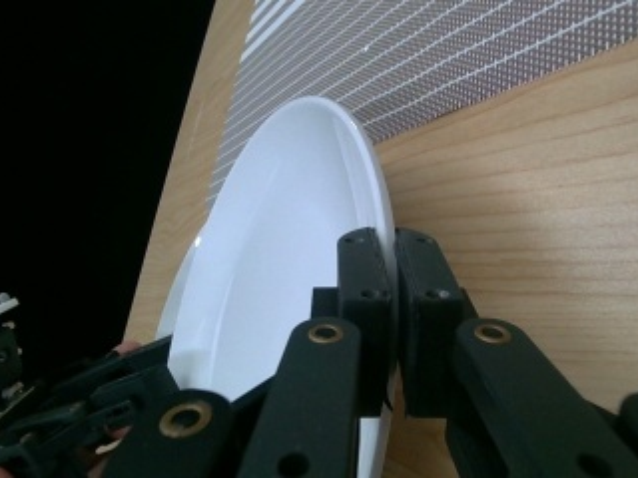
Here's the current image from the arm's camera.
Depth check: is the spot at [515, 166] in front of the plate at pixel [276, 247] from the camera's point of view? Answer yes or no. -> yes
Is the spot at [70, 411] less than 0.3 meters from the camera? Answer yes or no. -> yes
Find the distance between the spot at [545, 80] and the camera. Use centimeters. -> Around 13.3 centimeters.
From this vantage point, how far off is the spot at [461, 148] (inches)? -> Roughly 6.1 inches from the viewpoint.
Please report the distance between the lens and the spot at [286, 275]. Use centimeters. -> It's 20.5 centimeters away.
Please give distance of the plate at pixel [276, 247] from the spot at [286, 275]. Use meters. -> Approximately 0.018 meters.
